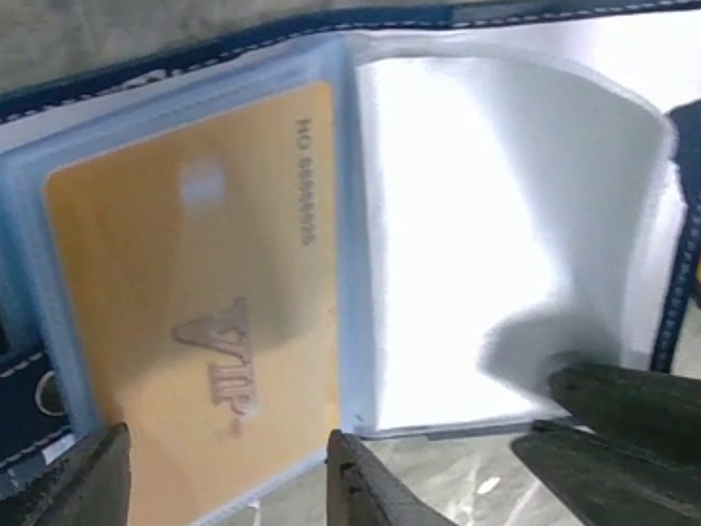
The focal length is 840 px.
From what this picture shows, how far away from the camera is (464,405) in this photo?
197 millimetres

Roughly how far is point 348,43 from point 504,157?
0.123 feet

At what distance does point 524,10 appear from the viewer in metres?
0.152

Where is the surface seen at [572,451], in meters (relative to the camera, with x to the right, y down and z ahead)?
(0.045, 0.038, 0.172)

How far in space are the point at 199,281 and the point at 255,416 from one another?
0.121 feet

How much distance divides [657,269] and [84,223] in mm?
116

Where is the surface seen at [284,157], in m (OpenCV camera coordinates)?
(-0.012, -0.018, 0.147)

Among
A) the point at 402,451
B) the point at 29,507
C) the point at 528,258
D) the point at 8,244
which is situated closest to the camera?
the point at 29,507

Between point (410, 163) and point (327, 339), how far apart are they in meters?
0.039

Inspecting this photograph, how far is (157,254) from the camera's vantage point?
0.451 feet

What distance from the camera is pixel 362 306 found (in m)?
0.174

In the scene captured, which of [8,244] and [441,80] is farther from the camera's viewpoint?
[441,80]

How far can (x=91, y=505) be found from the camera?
0.105m

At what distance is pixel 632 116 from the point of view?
6.23 inches

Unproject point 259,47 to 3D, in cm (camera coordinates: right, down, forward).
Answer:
(-1.6, -3.6, 14.5)

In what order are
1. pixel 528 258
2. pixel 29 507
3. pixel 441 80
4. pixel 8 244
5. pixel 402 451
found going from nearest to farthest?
pixel 29 507, pixel 8 244, pixel 441 80, pixel 528 258, pixel 402 451

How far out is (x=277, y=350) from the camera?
16.4 centimetres

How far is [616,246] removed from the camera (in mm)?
173

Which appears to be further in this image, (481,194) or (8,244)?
(481,194)

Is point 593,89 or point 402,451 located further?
point 402,451

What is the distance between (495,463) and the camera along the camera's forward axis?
260 mm

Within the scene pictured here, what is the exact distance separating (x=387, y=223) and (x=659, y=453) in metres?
0.078
